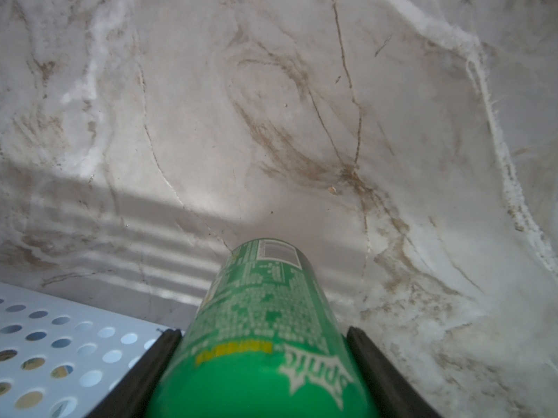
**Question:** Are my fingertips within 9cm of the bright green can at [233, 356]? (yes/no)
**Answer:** yes

